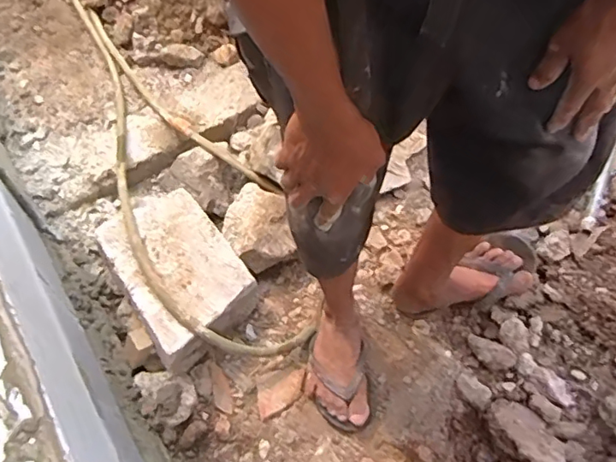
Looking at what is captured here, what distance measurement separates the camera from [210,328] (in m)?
0.91

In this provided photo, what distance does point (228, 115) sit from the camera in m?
1.23

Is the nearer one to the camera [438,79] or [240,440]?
[438,79]

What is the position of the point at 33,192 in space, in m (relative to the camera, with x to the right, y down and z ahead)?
(-0.575, -0.082, 1.121)

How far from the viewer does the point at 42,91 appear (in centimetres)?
130.1

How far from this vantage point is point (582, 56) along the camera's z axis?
48.8 cm

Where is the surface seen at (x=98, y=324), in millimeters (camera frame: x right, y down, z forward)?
(-380, 170, 977)

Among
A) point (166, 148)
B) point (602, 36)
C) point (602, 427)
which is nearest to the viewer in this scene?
point (602, 36)

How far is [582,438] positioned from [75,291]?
2.891 feet

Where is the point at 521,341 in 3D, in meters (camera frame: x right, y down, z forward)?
(0.339, 0.177, 0.895)

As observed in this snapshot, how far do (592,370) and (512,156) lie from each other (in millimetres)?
449

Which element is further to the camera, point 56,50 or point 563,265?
point 56,50

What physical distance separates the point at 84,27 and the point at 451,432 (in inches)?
50.95

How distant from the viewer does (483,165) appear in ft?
1.98

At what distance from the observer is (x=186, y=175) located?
111.7cm

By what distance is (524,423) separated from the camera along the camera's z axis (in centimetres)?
82.6

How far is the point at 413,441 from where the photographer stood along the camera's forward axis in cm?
88.9

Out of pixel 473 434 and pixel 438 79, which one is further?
pixel 473 434

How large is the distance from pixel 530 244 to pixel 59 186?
0.93 m

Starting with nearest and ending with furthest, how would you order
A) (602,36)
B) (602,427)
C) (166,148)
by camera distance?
(602,36)
(602,427)
(166,148)

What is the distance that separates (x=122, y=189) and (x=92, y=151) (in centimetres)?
20.0

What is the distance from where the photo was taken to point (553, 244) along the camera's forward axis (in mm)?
934

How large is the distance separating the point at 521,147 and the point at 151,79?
3.289ft
